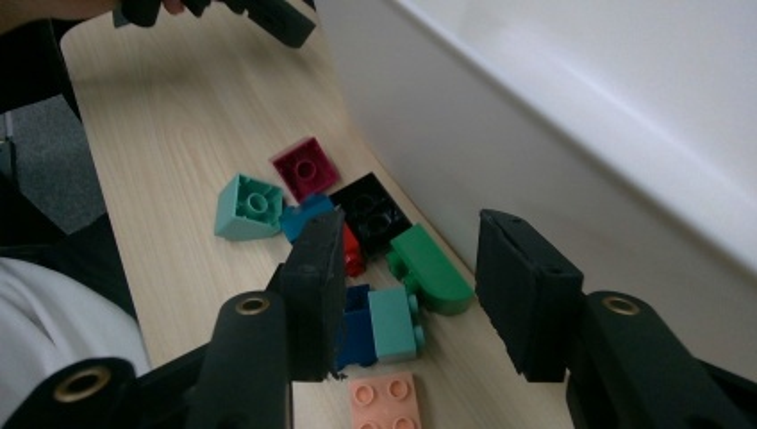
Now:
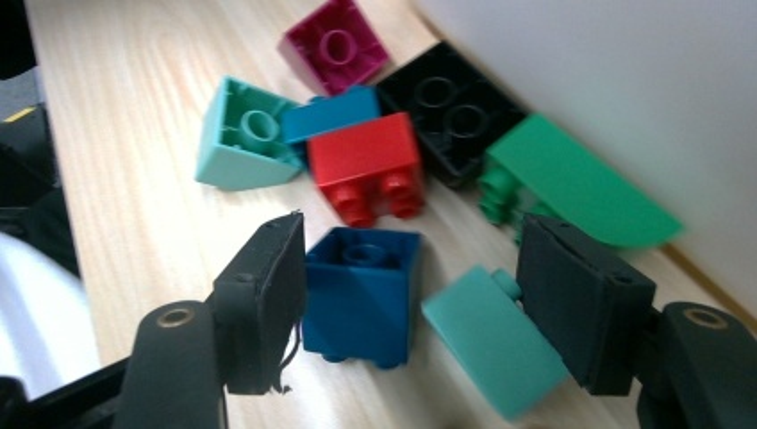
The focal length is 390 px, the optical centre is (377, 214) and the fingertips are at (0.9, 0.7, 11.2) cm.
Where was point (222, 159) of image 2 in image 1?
[235, 224]
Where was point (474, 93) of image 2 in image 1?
[385, 205]
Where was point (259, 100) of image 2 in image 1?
[257, 187]
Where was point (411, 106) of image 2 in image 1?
[350, 209]
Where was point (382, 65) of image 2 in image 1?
[333, 181]
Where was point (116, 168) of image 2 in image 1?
[154, 224]
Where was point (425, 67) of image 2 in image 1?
[360, 188]
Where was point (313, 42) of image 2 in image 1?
[291, 164]
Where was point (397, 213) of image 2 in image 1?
[351, 275]
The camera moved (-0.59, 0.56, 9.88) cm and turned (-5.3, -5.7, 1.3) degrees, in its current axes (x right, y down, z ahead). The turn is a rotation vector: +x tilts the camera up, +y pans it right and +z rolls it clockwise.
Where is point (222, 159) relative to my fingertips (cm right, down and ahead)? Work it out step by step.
In image 1: (235, 224)
Lens distortion: small
Corrected for the turn = (235, 224) rotated by (5.3, 5.7, -1.3) degrees = (277, 191)
Parallax in x = 277 - 222 = 55 px
Pixels from centre = 277 - 377 = -100 px
Depth = (focal length * move right - pixels from centre * move ahead) / parallax = (390 * (-0.59) - (-100) * 9.88) / 55 = (-230.1 - (-988)) / 55 = 757.9 / 55 = 13.8 cm
Right of the camera = (x - centre x) * depth / focal length = (222 - 377) * 13.8 / 390 = -5.5 cm
Down from the camera = (y - centre y) * depth / focal length = (159 - 214) * 13.8 / 390 = -1.9 cm
From the fingertips = (right, down, depth) - fingertips = (-5.5, -1.9, 13.8) - (0.9, 0.7, 11.2) = (-6.4, -2.6, 2.6) cm
Between the fingers? no
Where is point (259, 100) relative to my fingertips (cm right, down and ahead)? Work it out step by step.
In image 1: (257, 187)
Lens distortion: small
Corrected for the turn = (257, 187) rotated by (5.3, 5.7, -1.3) degrees = (296, 154)
Parallax in y = 154 - 100 = 54 px
Pixels from centre = 154 - 214 = -60 px
Depth = (focal length * move down - pixels from centre * move ahead) / parallax = (390 * 0.56 - (-60) * 9.88) / 54 = (218.4 - (-592.8)) / 54 = 811.2 / 54 = 15.0 cm
Right of the camera = (x - centre x) * depth / focal length = (259 - 377) * 15.0 / 390 = -4.5 cm
Down from the camera = (y - centre y) * depth / focal length = (100 - 214) * 15.0 / 390 = -4.4 cm
From the fingertips = (right, down, depth) - fingertips = (-4.5, -4.4, 15.0) - (0.9, 0.7, 11.2) = (-5.4, -5.1, 3.8) cm
Between the fingers? no
